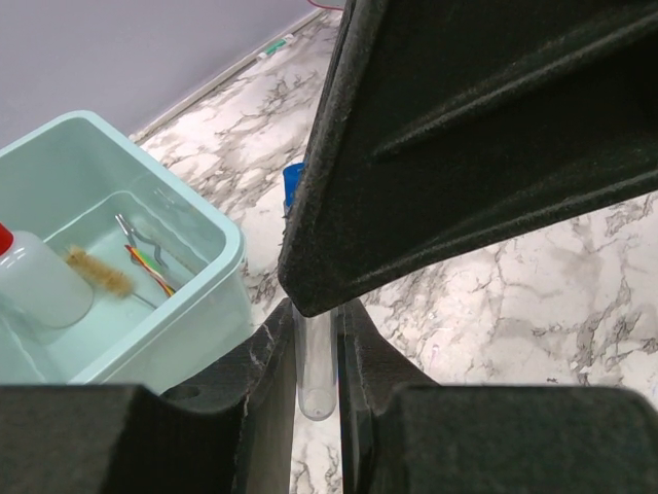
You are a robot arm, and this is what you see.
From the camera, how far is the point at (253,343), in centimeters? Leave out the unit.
10.2
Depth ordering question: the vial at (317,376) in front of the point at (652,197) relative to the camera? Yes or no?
Yes.
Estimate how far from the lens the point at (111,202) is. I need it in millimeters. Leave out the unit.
540
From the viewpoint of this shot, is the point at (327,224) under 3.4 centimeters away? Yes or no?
No.
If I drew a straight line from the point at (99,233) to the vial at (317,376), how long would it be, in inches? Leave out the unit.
20.0
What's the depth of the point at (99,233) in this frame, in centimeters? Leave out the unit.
54.3
